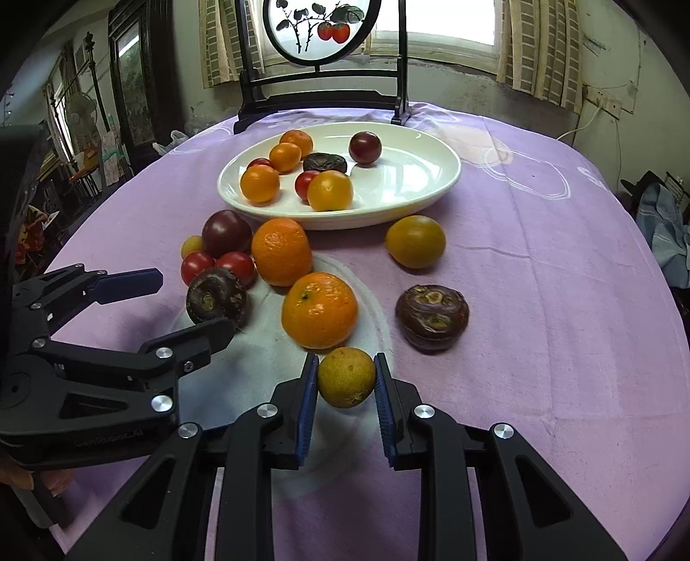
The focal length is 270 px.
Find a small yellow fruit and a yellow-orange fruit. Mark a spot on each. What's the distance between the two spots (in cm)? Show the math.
Small yellow fruit: at (346, 378), depth ≈ 10.1 cm
Yellow-orange fruit: at (415, 241), depth ≈ 16.7 cm
Gap across the image ≈ 8.1 cm
Depth gap = 16.7 - 10.1 = 6.6 cm
Straight-line distance = √(gap across the image² + depth gap²) = √(8.1² + 6.6²) = 10.4 cm
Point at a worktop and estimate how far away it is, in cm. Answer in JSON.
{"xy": [560, 301], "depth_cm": 15.7}
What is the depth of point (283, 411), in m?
0.08
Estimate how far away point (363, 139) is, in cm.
25.7
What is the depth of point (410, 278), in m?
0.18
